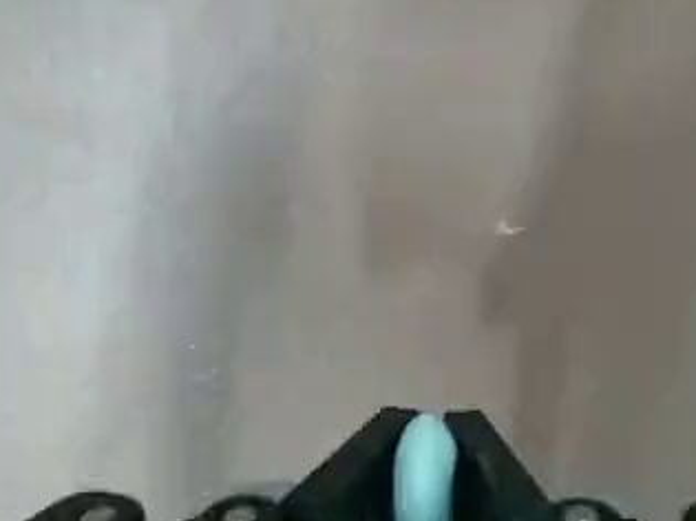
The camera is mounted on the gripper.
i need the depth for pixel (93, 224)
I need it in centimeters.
20.6 centimeters
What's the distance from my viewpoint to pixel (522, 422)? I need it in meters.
0.205 meters
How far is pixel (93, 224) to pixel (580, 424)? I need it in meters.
0.122 meters
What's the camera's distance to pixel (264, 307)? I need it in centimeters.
20.6 centimeters
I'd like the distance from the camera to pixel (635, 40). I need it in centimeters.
17.5 centimeters
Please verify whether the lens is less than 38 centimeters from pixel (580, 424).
Yes
